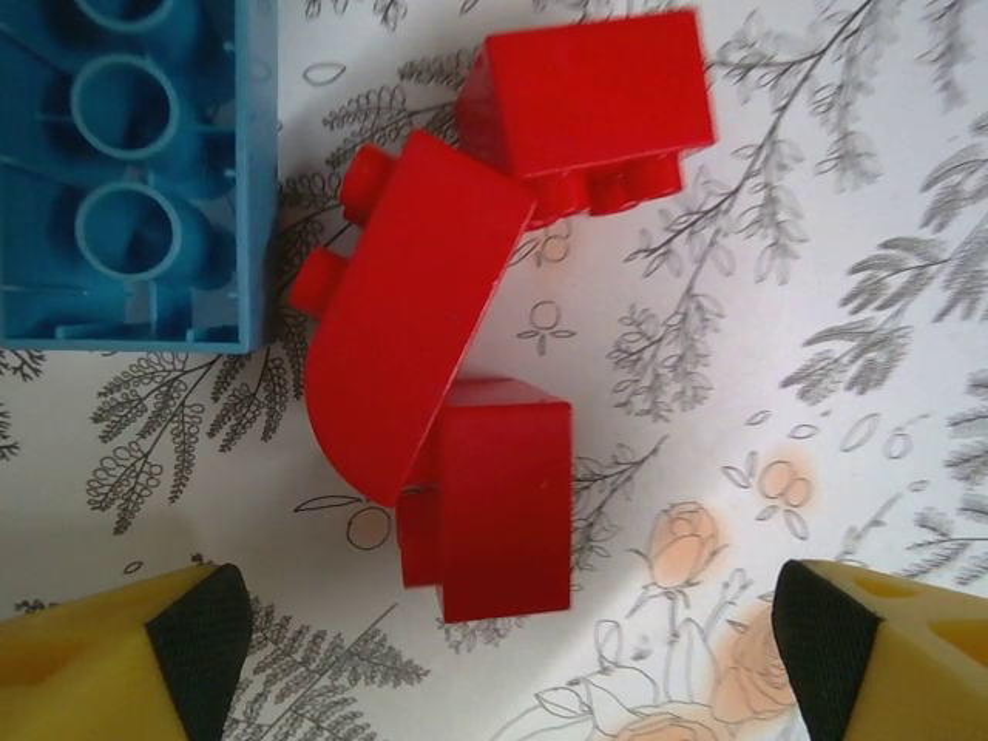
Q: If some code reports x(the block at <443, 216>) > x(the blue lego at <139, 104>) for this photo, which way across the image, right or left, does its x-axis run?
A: right
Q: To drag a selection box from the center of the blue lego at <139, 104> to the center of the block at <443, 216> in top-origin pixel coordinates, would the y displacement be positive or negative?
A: positive
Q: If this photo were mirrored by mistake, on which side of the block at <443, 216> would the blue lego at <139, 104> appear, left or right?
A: right
